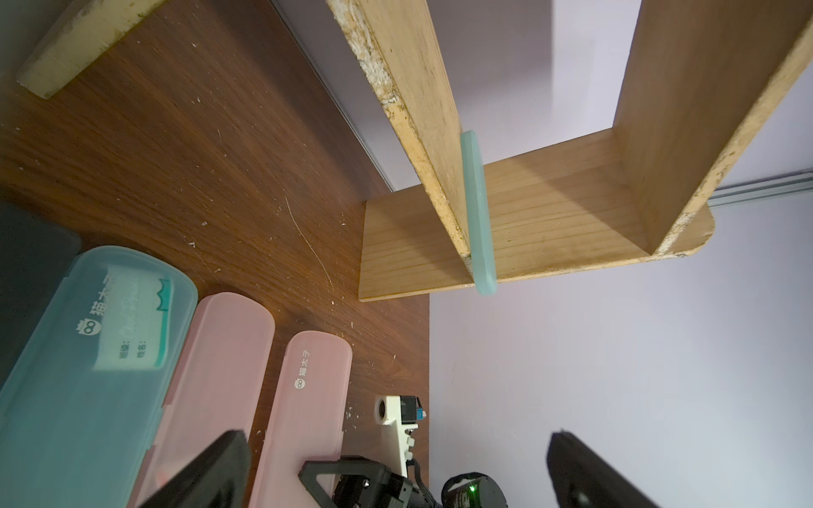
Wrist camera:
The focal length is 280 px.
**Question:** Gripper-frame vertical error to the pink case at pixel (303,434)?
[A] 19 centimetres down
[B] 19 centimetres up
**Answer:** A

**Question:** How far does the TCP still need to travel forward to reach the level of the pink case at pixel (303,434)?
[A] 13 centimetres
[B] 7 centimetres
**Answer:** A

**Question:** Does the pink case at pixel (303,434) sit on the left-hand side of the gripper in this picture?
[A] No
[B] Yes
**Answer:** B

